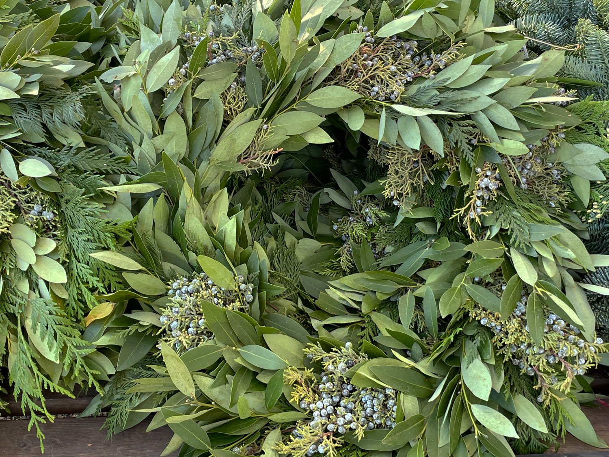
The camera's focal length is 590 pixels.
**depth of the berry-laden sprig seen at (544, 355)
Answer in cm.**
63.2

